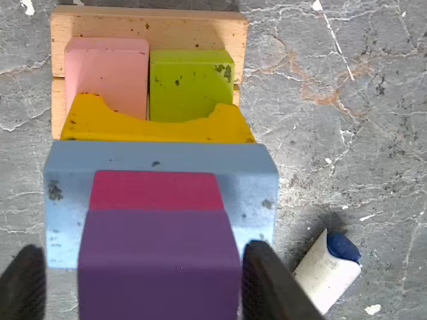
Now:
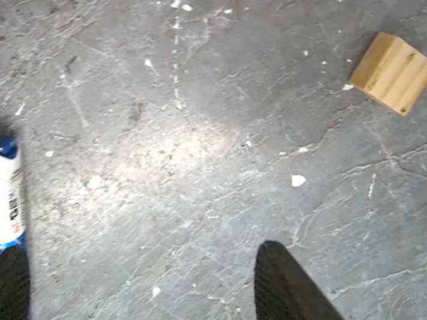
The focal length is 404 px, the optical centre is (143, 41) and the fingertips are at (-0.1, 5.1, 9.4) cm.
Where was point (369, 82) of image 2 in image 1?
out of view
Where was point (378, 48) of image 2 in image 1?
out of view
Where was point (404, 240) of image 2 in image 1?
out of view
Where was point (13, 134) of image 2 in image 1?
[344, 234]
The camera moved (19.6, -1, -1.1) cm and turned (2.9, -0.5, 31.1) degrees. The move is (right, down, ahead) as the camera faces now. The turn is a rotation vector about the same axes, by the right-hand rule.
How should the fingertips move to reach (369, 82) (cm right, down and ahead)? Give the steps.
Match in image 1: out of view, so can't triangulate
Depth by eye ≈ 20.5 cm
Right of the camera ≈ 11.5 cm
Down from the camera ≈ 1.9 cm
From the fingertips = (right, down, depth) − fingertips = (11.5, 1.9, 20.5) − (-0.1, 5.1, 9.4) = (11.6, -3.2, 11.1) cm
Is that point where the fingertips would close? no
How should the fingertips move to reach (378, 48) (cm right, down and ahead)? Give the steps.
Match in image 1: out of view, so can't triangulate
Depth by eye ≈ 21.0 cm
Right of the camera = (x − centre x) × depth / focal length = (378 − 143) × 21.0 / 404 = 12.2 cm
Down from the camera = (y − centre y) × depth / focal length = (48 − 41) × 21.0 / 404 = 0.4 cm
From the fingertips = (right, down, depth) − fingertips = (12.2, 0.4, 21.0) − (-0.1, 5.1, 9.4) = (12.3, -4.7, 11.6) cm
Is that point where the fingertips would close? no
